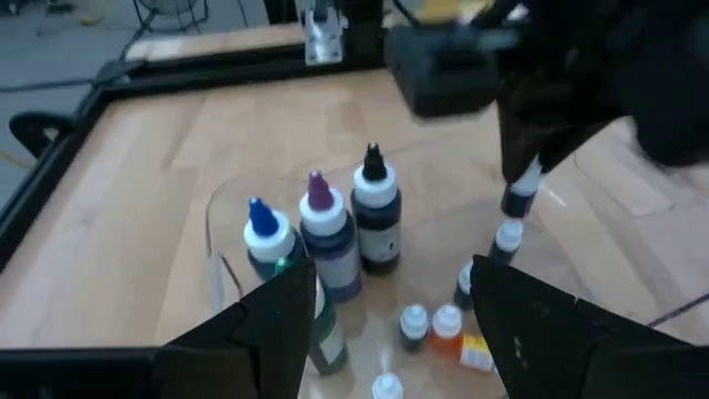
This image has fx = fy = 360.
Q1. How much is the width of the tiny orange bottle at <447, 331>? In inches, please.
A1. 0.7 inches

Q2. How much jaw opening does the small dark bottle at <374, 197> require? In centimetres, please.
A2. 3.2 centimetres

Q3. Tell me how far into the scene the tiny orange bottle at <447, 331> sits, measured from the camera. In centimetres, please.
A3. 22.8 centimetres

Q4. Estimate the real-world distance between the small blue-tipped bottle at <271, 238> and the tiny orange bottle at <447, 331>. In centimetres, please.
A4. 12.5 centimetres

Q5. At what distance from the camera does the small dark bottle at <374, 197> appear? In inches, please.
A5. 8.8 inches

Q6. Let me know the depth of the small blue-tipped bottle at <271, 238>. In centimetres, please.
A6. 19.7 centimetres

